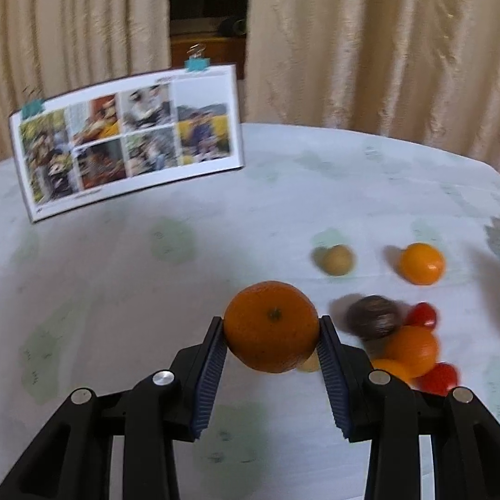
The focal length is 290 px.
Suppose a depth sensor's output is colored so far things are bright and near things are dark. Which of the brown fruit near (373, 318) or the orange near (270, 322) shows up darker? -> the orange
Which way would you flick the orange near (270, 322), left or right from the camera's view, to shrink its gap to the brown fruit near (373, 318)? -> right
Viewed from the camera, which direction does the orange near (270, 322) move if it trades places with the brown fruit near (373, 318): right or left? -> right
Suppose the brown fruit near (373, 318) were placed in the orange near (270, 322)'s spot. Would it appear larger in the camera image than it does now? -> yes
